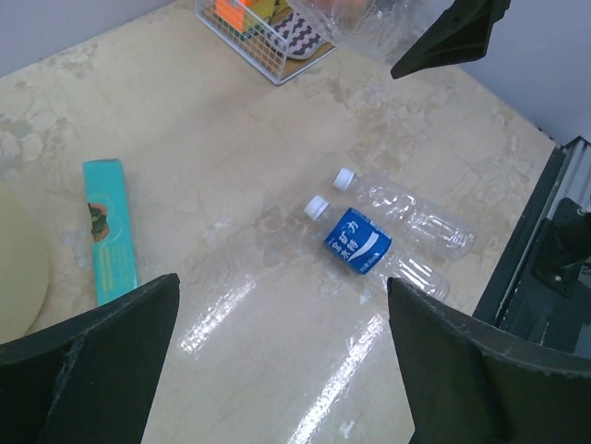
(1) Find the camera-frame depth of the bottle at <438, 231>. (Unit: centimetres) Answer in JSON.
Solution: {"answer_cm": 53.3}
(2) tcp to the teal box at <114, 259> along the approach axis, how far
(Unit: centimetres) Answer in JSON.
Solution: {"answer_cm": 14.4}
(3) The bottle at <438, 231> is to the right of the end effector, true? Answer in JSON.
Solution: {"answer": true}
